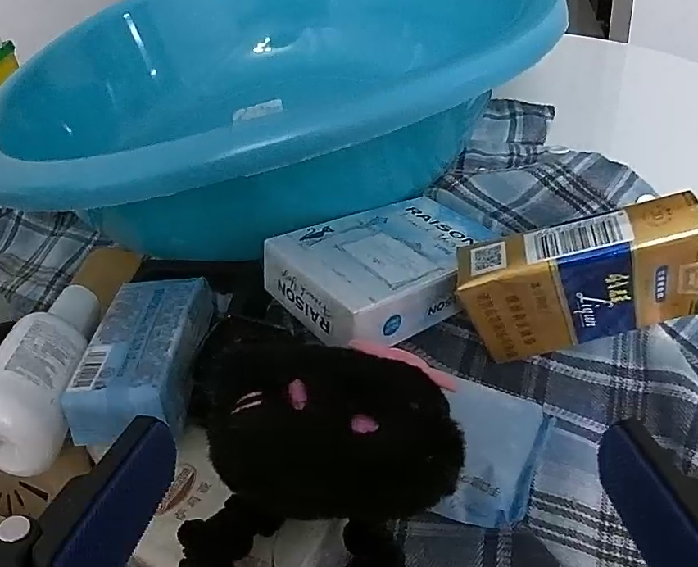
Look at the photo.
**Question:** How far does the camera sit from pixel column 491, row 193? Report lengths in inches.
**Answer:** around 10 inches

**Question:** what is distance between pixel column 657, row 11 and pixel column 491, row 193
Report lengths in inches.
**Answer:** around 54 inches

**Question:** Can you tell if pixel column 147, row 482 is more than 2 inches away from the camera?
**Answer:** yes

